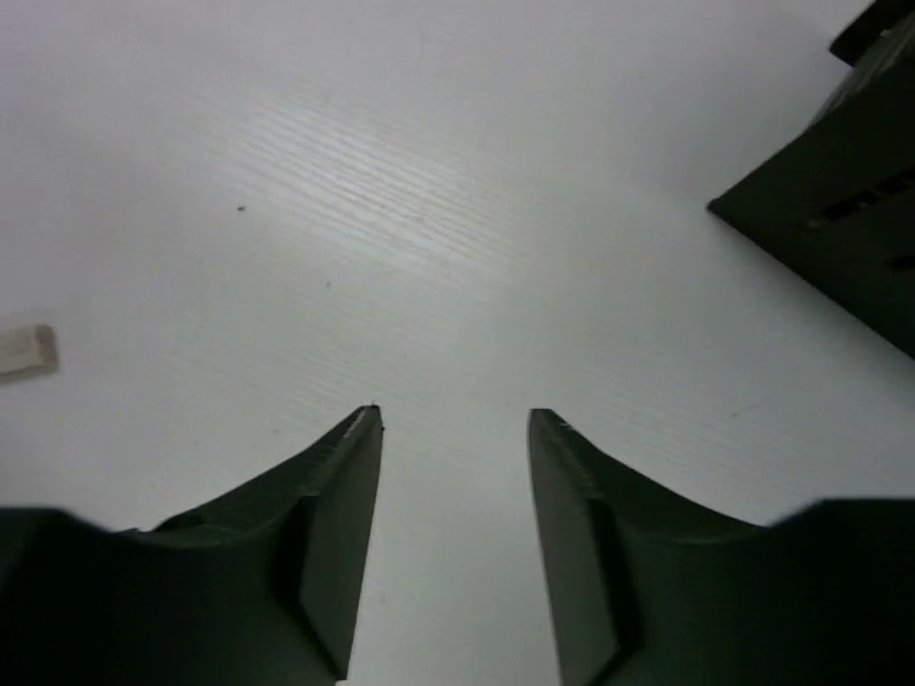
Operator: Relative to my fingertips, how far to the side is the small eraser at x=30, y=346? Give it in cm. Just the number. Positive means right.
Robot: -20.2
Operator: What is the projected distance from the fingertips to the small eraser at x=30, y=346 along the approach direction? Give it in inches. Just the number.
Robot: 3.5
